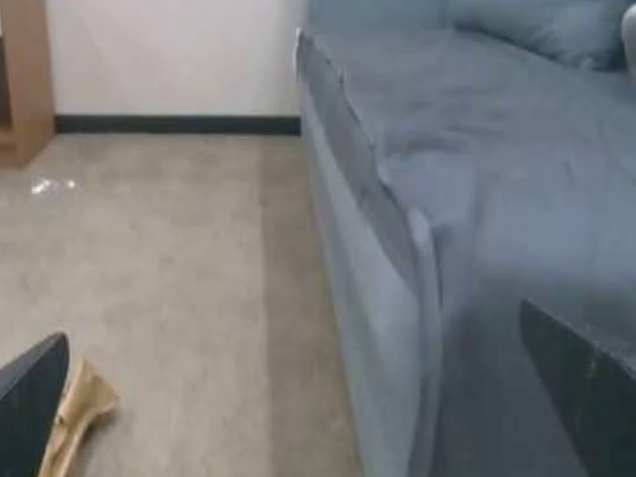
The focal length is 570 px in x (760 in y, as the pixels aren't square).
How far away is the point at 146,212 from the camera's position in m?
1.33

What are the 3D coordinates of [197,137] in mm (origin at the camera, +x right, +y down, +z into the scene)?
(-399, -248, 1846)

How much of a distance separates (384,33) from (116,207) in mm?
694

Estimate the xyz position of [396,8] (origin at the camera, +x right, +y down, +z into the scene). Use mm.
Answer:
(217, -488, 1666)

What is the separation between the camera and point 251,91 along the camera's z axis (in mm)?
1865

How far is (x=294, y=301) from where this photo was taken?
1039mm

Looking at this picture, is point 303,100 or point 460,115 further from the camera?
point 303,100

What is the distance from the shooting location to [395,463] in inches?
17.79

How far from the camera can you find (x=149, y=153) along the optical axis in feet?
5.54

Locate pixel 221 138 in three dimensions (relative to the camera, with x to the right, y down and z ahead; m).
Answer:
(-0.316, -0.242, 1.834)

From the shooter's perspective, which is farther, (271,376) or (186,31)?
(186,31)

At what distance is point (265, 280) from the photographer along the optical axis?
1097 millimetres

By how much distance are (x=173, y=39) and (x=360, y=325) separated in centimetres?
142.0

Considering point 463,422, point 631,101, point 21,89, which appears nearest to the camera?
point 463,422

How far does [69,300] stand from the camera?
98.7 cm

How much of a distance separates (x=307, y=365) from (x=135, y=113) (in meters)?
1.21

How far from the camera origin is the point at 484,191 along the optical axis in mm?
486

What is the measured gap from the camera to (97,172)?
1.53 metres

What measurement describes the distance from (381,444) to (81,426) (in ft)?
1.26

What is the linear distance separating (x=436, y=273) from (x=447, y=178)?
0.407 feet

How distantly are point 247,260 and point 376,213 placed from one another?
2.128 ft

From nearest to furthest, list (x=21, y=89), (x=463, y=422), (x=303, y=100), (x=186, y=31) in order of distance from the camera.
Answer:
(x=463, y=422) < (x=303, y=100) < (x=21, y=89) < (x=186, y=31)
